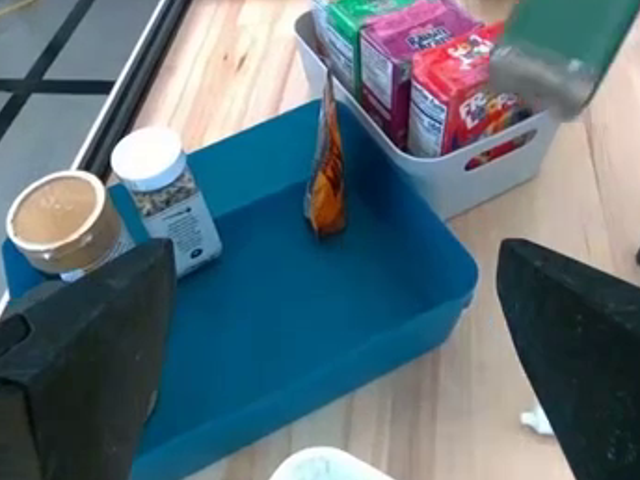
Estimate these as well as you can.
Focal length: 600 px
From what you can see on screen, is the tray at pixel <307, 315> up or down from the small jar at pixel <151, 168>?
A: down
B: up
A

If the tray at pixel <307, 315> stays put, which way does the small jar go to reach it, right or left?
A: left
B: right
B

